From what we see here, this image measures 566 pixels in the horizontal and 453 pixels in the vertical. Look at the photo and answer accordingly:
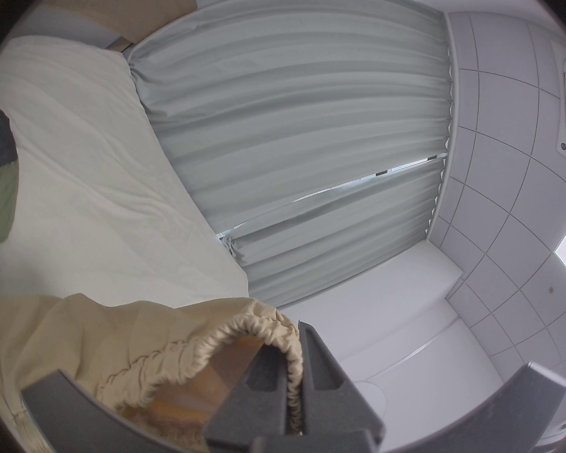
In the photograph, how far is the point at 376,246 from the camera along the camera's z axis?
6.122ft

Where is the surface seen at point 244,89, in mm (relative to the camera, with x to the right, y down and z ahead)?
(-222, -780, 813)

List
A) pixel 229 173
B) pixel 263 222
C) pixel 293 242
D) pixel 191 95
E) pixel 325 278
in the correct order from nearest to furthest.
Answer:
pixel 191 95
pixel 229 173
pixel 263 222
pixel 293 242
pixel 325 278

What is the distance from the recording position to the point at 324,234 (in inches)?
60.64

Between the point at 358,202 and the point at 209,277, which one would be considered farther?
the point at 358,202

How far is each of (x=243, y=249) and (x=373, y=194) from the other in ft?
4.10

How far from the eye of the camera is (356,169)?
1282 mm

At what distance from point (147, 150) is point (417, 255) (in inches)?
121.61

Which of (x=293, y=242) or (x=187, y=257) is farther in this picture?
(x=293, y=242)

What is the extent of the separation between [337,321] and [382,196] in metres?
1.49

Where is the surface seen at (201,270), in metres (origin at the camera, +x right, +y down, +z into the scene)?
(-0.440, 0.233, 0.846)

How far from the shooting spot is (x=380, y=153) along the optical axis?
1.24 metres

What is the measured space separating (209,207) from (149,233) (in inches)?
25.91

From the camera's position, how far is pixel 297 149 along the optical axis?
109.5 cm

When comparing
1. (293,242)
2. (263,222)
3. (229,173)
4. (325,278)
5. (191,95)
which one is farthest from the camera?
(325,278)

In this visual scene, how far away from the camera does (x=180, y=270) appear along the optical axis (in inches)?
26.43

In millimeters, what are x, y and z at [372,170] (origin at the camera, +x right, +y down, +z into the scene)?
(753, -479, 1303)

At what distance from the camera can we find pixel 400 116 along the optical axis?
1064 mm

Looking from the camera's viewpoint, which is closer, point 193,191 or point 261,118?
point 261,118

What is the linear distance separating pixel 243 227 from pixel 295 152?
2.293 feet

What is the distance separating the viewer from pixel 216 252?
45.76 inches

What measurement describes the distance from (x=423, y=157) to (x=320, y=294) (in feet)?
6.52

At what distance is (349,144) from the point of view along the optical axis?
115.7 cm
